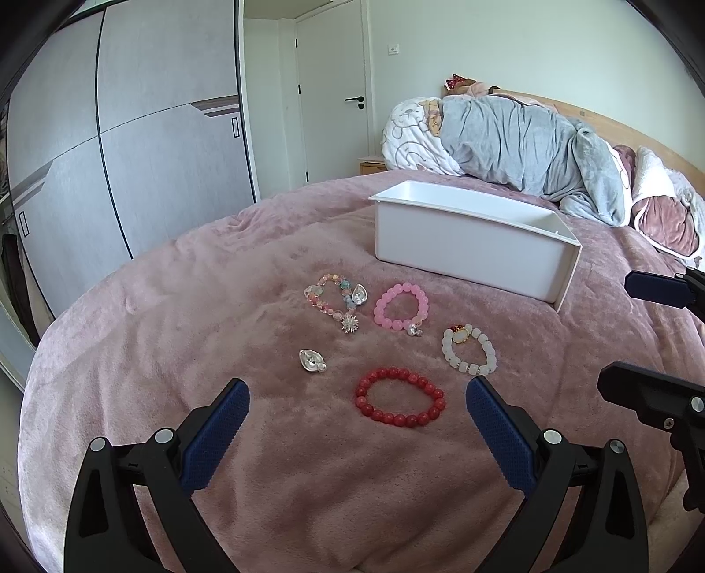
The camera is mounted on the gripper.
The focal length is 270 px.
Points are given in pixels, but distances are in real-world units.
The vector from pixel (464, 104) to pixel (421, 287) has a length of 1045 mm.
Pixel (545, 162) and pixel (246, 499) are 1225 mm apart.
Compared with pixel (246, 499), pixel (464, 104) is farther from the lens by 715 mm.
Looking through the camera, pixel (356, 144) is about 1985 mm away.
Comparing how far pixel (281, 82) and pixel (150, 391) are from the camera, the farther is pixel (281, 82).
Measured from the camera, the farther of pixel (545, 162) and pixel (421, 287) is pixel (545, 162).
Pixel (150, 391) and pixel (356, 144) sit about 2293 mm from each other.
